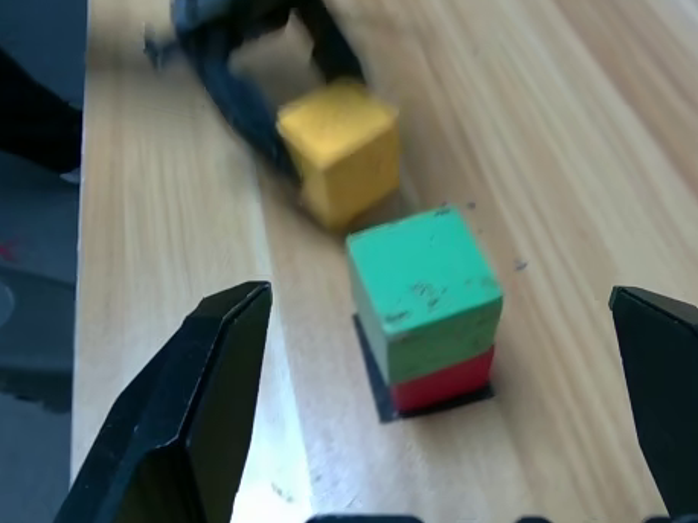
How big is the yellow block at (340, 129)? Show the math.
Real span ≈ 5.9 cm
Endpoints: (325, 87), (368, 206)
Span in the image = √((368 - 325)² + (206 - 87)²) = 127 px
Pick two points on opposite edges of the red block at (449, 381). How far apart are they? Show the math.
Real span ≈ 4.2 cm
Endpoints: (394, 403), (492, 365)
Span in the image = √((492 - 394)² + (403 - 365)²) = 105 px
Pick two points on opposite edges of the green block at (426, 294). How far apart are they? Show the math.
Real span ≈ 5.5 cm
Endpoints: (403, 222), (450, 365)
Span in the image = √((450 - 403)² + (365 - 222)²) = 151 px
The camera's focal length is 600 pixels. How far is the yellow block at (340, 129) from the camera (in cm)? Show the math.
Depth = focal length × real span / span in the image = 600 × 5.9 / 127 = 27.9 cm
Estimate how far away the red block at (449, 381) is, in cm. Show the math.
Depth = focal length × real span / span in the image = 600 × 4.2 / 105 = 24.0 cm
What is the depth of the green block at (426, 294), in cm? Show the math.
Depth = focal length × real span / span in the image = 600 × 5.5 / 151 = 21.9 cm
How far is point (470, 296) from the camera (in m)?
0.20
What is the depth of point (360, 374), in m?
0.26
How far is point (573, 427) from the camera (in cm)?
23.9
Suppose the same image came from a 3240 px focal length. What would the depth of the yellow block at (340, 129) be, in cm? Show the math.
Depth = focal length × real span / span in the image = 3240 × 5.9 / 127 = 150.5 cm
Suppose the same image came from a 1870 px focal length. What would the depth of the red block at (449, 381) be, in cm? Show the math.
Depth = focal length × real span / span in the image = 1870 × 4.2 / 105 = 74.8 cm
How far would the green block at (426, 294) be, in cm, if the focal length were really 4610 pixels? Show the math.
Depth = focal length × real span / span in the image = 4610 × 5.5 / 151 = 167.9 cm
